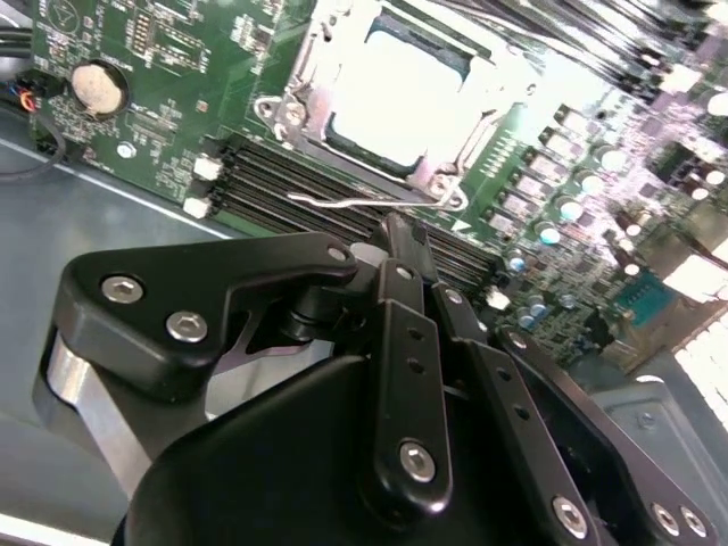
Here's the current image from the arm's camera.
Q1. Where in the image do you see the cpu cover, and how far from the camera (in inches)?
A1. (305, 108), 7.3 in

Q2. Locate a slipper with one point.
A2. can't see any slipper

